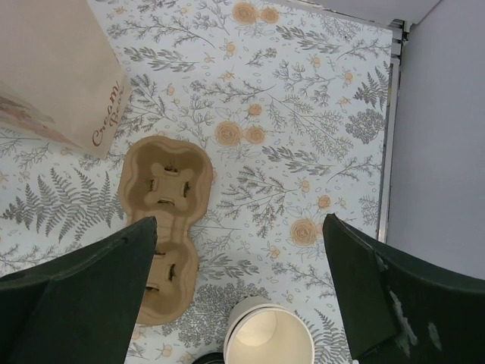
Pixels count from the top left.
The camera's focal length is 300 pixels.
The camera is separated from the cup at <268, 337> by 0.37 meters.
For the carrier at <163, 220> versus pixel <341, 121>, the deeper object is pixel <341, 121>.
The distance from the carrier at <163, 220> to the cup at <268, 337> is 0.20 meters.
In this image, the depth of pixel <66, 65> is roughly 0.27 meters.
Along the camera's viewing axis, pixel <270, 210> is 0.43 meters out.
